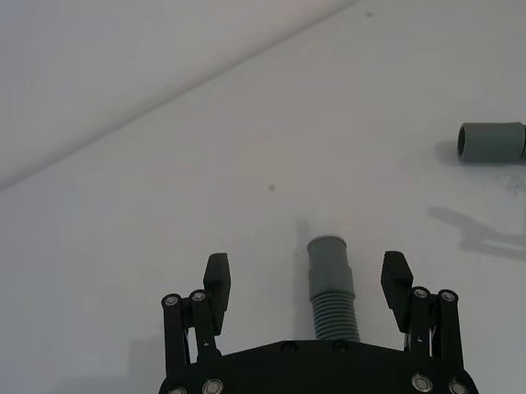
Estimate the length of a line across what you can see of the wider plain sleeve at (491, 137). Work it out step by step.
Real size ≈ 2.8 cm
Edges: (491, 123), (491, 161)
Apparent size = 161 − 123 = 38 px
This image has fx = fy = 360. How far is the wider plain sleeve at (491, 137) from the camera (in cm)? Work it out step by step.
Depth = focal length × real size ÷ apparent size = 360 × 2.8 ÷ 38 = 26.5 cm
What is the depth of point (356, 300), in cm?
23.2
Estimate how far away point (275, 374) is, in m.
0.099
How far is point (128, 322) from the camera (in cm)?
23.1
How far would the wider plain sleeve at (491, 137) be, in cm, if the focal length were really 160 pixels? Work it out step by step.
Depth = focal length × real size ÷ apparent size = 160 × 2.8 ÷ 38 = 11.8 cm
